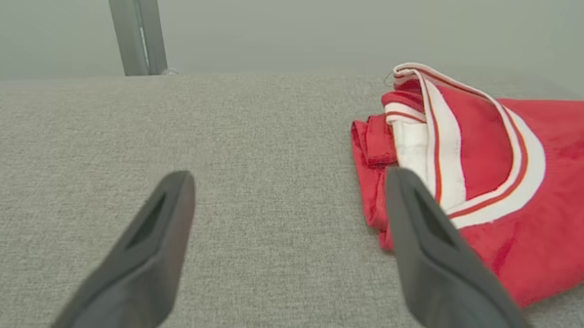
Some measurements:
**Locate the folded garment with one point. Return JSON.**
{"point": [557, 186]}

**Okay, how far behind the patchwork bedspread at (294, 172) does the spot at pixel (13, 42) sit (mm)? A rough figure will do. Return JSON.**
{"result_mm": null}

